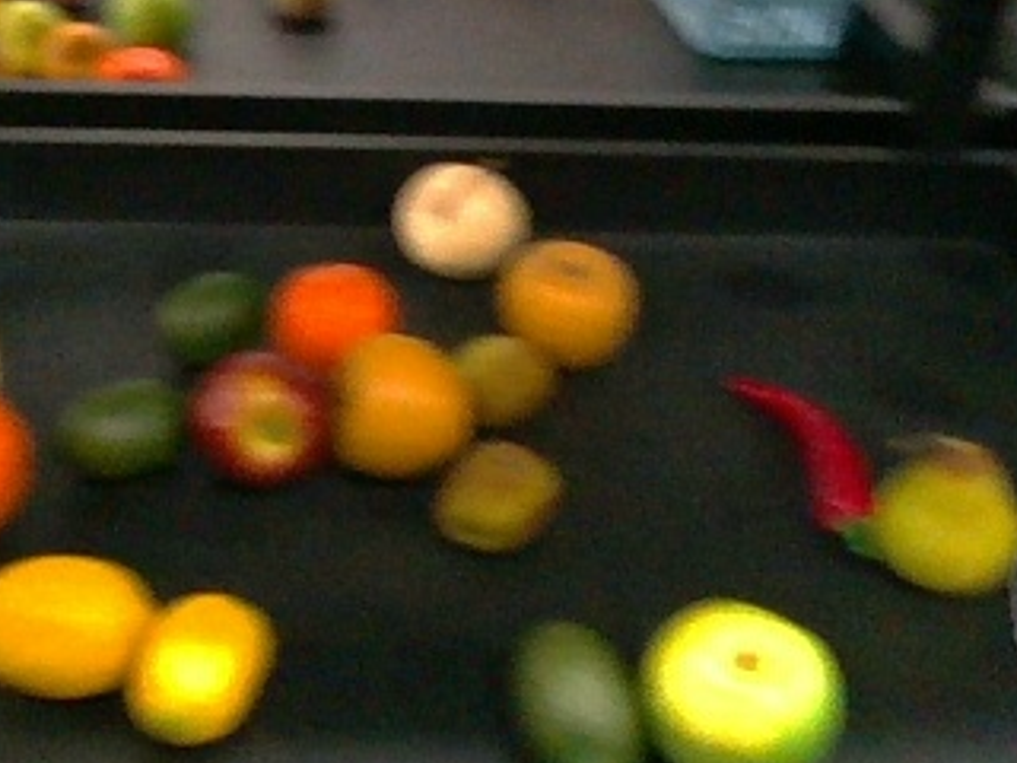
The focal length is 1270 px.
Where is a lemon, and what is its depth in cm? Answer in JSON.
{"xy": [49, 624], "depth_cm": 59.9}
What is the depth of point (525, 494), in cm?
71.5
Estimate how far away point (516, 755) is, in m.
0.600
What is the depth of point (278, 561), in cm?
70.8
